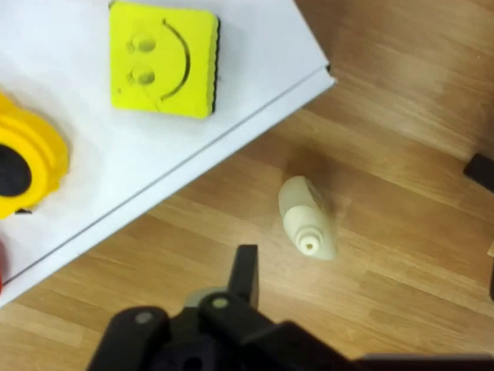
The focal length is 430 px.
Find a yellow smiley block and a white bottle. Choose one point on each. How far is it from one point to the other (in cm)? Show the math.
Yellow smiley block: at (164, 38), depth ~ 20.8 cm
White bottle: at (305, 219), depth ~ 29.6 cm
Difference across the image ~ 11.4 cm
Depth difference = 29.6 - 20.8 = 8.8 cm
Straight-line distance = sqrt(difference across the image**2 + depth difference**2) = sqrt(11.4**2 + 8.8**2) = 14.4 cm
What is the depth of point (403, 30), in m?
0.33
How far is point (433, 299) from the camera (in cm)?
39.3
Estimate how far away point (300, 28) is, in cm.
22.0
